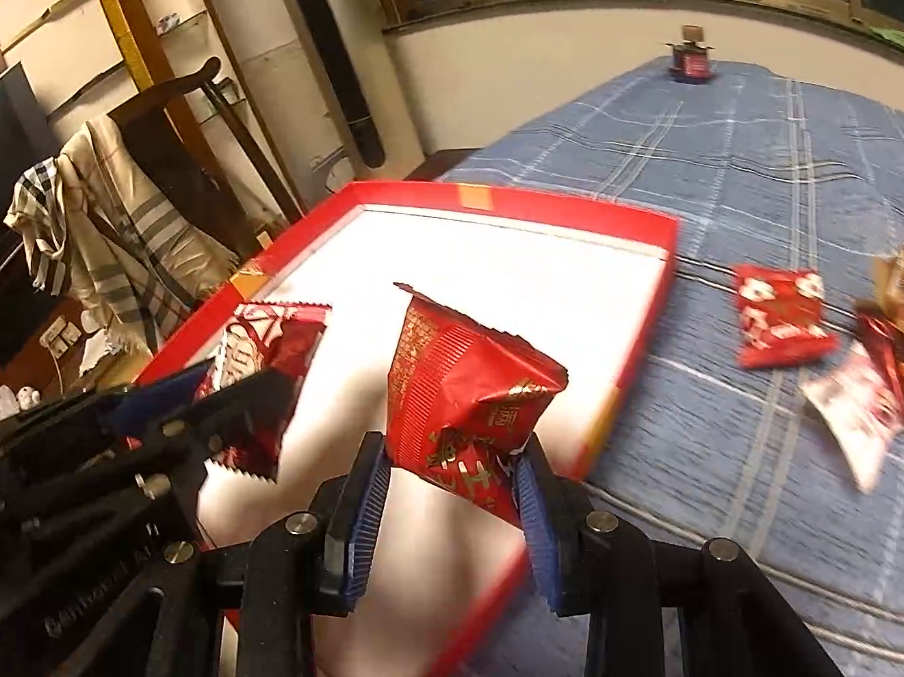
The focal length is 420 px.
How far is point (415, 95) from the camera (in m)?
1.888
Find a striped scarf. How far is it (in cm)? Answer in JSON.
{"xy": [100, 219], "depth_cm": 47.0}
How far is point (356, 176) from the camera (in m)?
1.983
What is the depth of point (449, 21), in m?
1.444
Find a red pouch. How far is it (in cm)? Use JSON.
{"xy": [470, 390], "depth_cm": 9.3}
